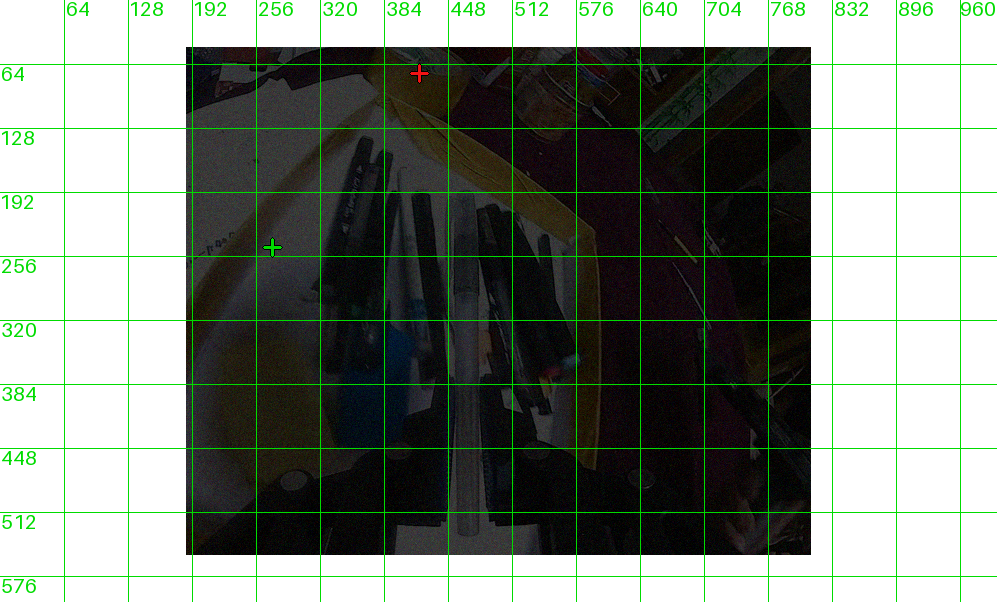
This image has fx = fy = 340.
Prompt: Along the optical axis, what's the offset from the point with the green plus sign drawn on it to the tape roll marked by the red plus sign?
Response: Relative to the camera, the tape roll marked by the red plus sign is deeper than the point with the green plus sign drawn on it by 10.0cm.

